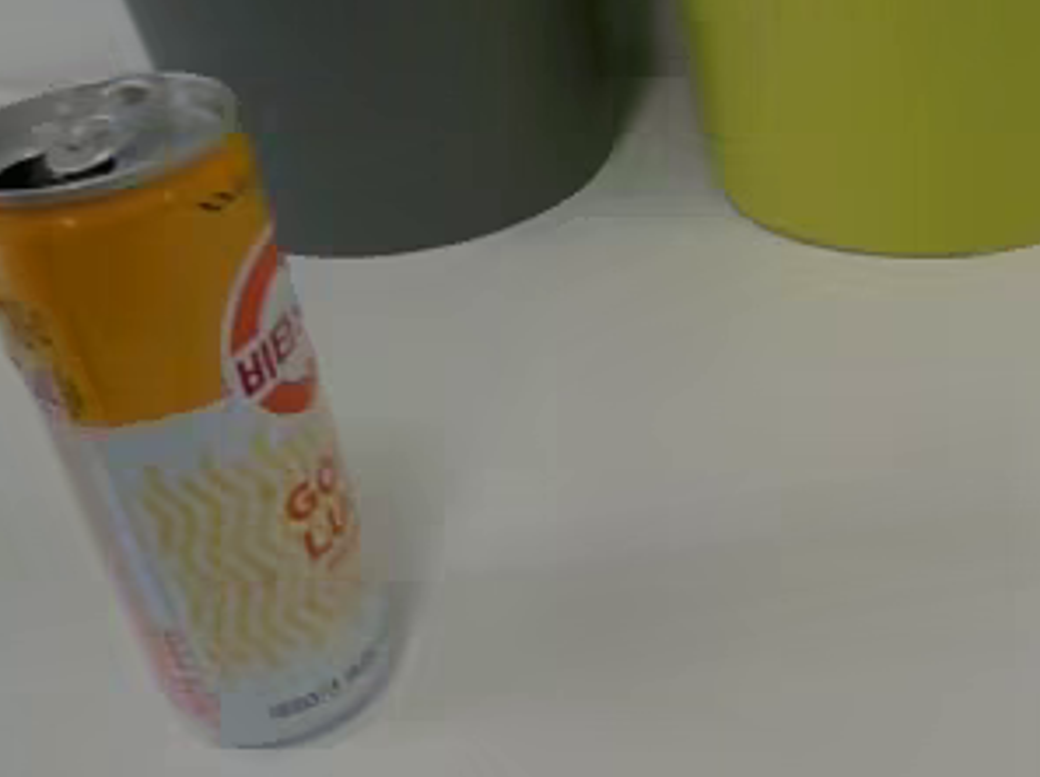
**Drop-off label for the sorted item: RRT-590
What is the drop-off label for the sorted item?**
The drop-off label is RRT-590.

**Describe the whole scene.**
An opened drink can with an orange and white design stands on a plain white surface. Behind it are the lower parts of two rounded containers, one dark grey and one yellow-green. The picture is dim and a little blurry.

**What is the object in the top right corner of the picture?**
A yellow-green container, partly in view.

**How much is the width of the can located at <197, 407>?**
1.9 inches

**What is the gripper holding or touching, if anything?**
Nothing that can be seen.

